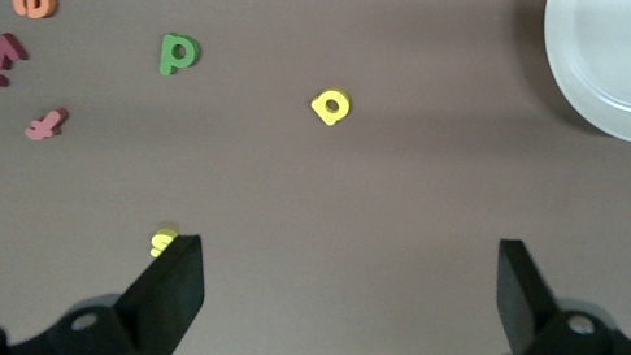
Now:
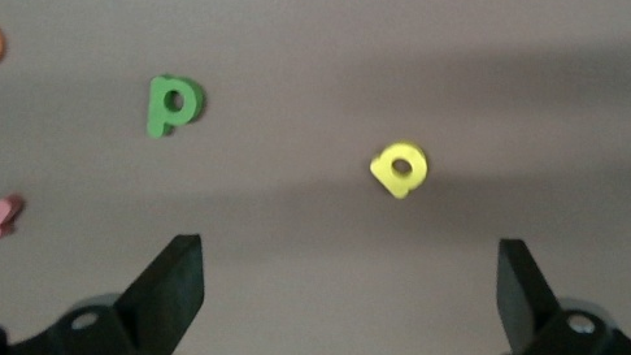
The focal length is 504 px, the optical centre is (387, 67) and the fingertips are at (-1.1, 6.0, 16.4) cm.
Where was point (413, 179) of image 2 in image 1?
[339, 113]
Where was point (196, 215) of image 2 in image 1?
[190, 130]
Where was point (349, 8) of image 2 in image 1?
out of view
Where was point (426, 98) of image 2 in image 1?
[351, 61]
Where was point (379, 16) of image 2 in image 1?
[322, 5]
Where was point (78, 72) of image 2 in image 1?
[110, 26]
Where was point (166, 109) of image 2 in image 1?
[173, 56]
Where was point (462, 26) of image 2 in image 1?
[378, 15]
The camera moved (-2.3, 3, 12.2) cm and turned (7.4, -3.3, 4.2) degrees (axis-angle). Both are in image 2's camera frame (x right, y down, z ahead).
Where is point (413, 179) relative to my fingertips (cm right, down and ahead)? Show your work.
In image 1: (339, 113)
Lens distortion: small
Corrected for the turn = (339, 113) rotated by (-7.4, 3.3, -4.2) degrees = (373, 182)
Disparity in x = 373 - 413 = -40 px
Pixels from centre = 373 - 387 = -14 px
Depth = (focal length * move right - pixels from centre * move ahead) / disparity = (504 * (-2.3) - (-14) * 12.2) / (-40) = (-1159.2 - (-170.8)) / (-40) = -988.4 / (-40) = 24.7 cm
Right of the camera = (x - centre x) * depth / focal length = (413 - 387) * 24.7 / 504 = 1.3 cm
Down from the camera = (y - centre y) * depth / focal length = (179 - 67) * 24.7 / 504 = 5.5 cm
From the fingertips = (right, down, depth) - fingertips = (1.3, 5.5, 24.7) - (-1.1, 6.0, 16.4) = (2.4, -0.5, 8.3) cm
Would the fingertips close on that exact spot? no
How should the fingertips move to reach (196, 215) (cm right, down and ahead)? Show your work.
In image 1: (190, 130)
Lens distortion: small
Corrected for the turn = (190, 130) rotated by (-7.4, 3.3, -4.2) degrees = (226, 209)
Disparity in x = 226 - 196 = 30 px
Pixels from centre = 226 - 387 = -161 px
Depth = (focal length * move right - pixels from centre * move ahead) / disparity = (504 * (-2.3) - (-161) * 12.2) / 30 = (-1159.2 - (-1964.2)) / 30 = 805 / 30 = 26.8 cm
Right of the camera = (x - centre x) * depth / focal length = (196 - 387) * 26.8 / 504 = -10.2 cm
Down from the camera = (y - centre y) * depth / focal length = (215 - 67) * 26.8 / 504 = 7.9 cm
From the fingertips = (right, down, depth) - fingertips = (-10.2, 7.9, 26.8) - (-1.1, 6.0, 16.4) = (-9.1, 1.9, 10.4) cm
Would the fingertips close on that exact spot? no
